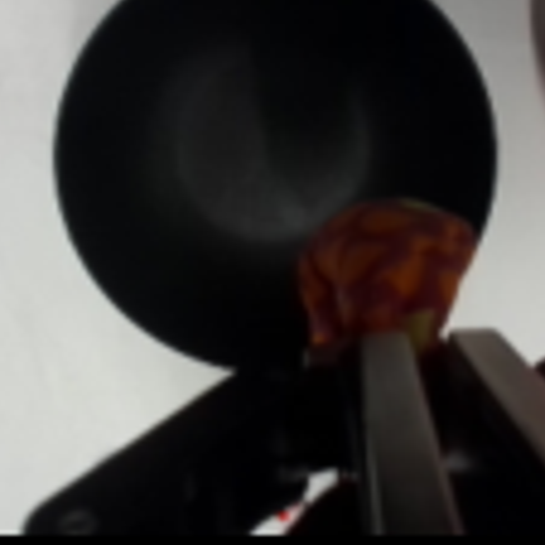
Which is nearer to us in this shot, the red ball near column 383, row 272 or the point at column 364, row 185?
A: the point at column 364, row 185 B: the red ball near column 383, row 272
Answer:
B
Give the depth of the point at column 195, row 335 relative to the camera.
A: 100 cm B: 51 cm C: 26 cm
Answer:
C
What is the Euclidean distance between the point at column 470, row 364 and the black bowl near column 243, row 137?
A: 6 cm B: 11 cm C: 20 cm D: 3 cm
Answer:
C
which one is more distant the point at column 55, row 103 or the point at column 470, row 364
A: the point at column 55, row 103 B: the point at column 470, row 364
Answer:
A
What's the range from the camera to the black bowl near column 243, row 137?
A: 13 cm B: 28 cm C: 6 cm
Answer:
B
